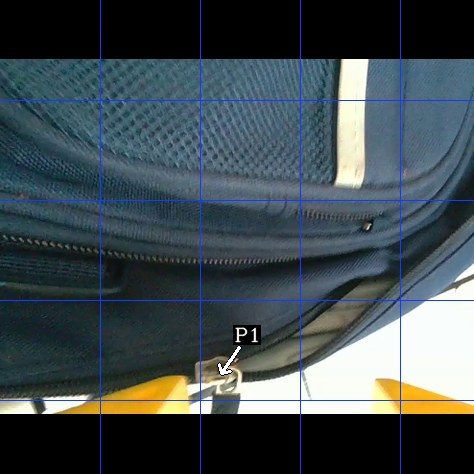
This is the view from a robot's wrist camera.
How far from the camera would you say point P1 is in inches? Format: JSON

{"estimate_in": 4.7}

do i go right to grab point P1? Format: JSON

{"estimate": false}

